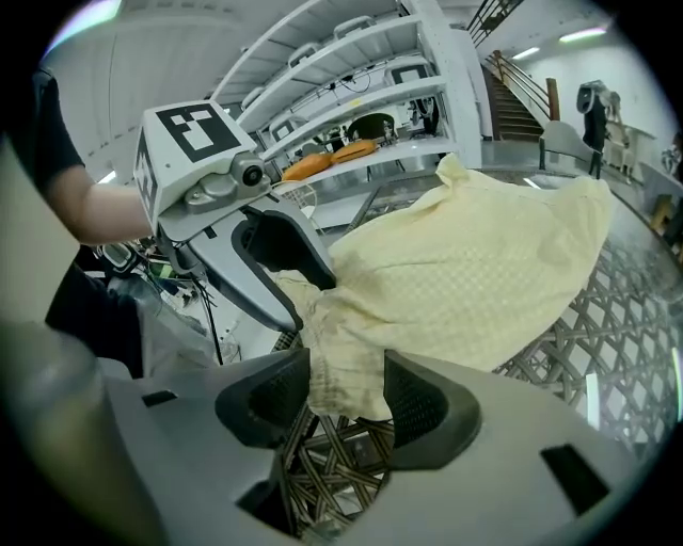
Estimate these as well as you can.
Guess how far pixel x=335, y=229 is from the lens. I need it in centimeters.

173.4 centimeters.

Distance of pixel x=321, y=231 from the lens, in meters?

1.794 meters.

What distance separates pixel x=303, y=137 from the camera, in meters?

1.131 meters.

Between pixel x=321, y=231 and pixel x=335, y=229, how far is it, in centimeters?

17.2 centimeters.

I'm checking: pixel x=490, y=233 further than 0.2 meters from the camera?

No.

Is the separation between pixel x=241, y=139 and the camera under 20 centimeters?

Yes.

